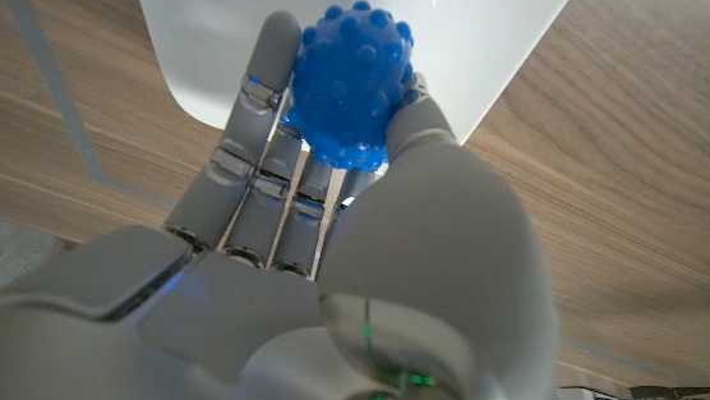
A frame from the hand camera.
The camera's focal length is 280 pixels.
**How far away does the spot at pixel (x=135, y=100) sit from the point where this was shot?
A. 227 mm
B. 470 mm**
A

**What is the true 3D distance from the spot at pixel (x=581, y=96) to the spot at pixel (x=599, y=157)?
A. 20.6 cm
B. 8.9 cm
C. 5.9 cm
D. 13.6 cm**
C

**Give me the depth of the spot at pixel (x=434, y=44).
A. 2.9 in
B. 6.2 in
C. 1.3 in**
B

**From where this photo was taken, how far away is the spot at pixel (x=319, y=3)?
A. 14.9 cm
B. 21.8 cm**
A

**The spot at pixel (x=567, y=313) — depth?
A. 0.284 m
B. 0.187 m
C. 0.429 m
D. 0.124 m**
C

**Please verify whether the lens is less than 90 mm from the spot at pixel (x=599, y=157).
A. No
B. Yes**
A

